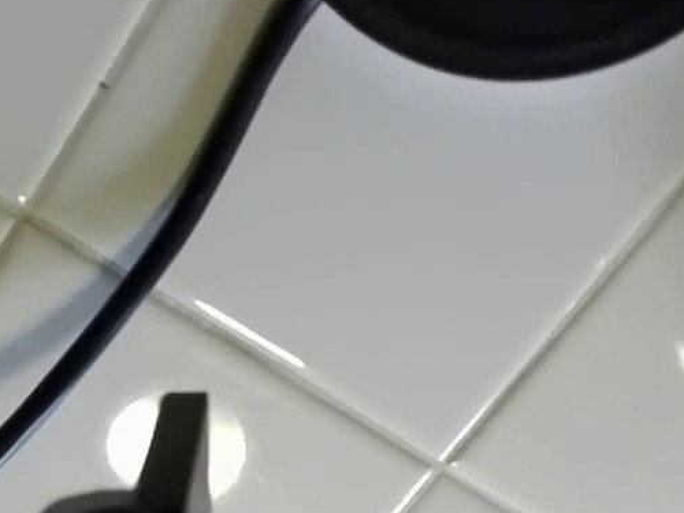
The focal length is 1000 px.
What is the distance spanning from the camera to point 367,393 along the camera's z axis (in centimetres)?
31.3

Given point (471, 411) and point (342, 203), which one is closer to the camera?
point (342, 203)

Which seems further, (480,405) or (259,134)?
(480,405)

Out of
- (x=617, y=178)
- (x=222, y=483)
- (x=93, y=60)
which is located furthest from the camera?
(x=222, y=483)

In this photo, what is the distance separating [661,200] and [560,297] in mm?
40

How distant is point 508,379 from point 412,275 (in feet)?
0.155

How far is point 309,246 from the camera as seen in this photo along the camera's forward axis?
0.296m

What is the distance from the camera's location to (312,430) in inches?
12.43

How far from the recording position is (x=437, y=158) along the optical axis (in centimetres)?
29.1

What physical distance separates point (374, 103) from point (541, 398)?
4.28 inches

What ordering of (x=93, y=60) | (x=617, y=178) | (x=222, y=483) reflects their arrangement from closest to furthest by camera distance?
1. (x=93, y=60)
2. (x=617, y=178)
3. (x=222, y=483)

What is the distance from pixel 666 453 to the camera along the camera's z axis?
1.079ft

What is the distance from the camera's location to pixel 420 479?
0.325m

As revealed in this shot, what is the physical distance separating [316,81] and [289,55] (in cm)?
1.0

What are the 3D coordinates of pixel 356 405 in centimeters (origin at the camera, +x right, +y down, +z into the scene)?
(0.4, 4.7, 31.4)

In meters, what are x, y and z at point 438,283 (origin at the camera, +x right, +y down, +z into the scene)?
(0.029, 0.008, 0.303)

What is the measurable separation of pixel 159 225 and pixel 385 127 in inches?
2.78

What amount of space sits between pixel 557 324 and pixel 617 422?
4.1 cm

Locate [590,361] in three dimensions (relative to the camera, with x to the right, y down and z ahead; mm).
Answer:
(77, 33, 316)

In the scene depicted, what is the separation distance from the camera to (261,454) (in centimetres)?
31.7

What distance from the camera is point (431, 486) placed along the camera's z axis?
32.6 cm

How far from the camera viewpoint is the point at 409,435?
1.047 feet
